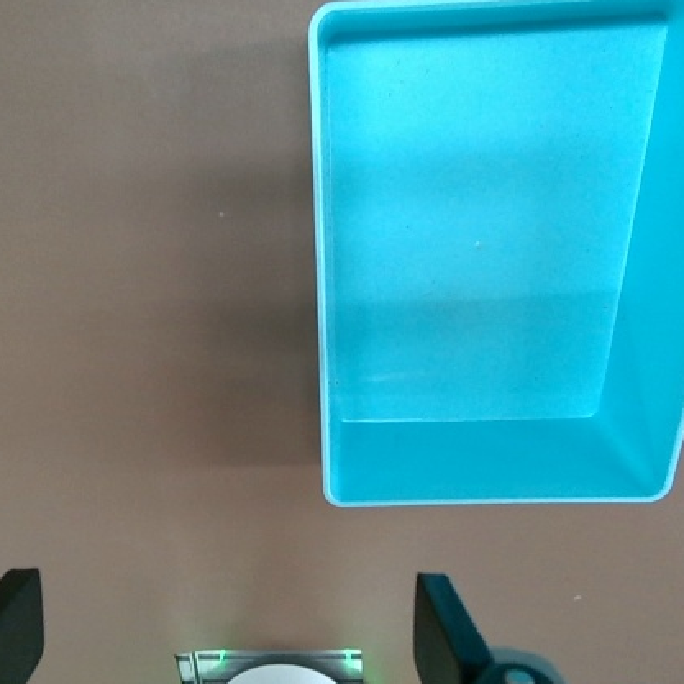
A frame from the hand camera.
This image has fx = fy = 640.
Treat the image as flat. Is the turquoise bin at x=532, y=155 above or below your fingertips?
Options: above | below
above
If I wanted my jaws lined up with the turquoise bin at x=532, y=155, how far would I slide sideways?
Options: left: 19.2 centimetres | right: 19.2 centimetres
right: 19.2 centimetres
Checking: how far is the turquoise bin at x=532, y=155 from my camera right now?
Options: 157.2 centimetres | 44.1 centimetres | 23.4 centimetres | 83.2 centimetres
44.1 centimetres
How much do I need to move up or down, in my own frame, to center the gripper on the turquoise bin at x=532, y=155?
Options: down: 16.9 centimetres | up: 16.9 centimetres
up: 16.9 centimetres
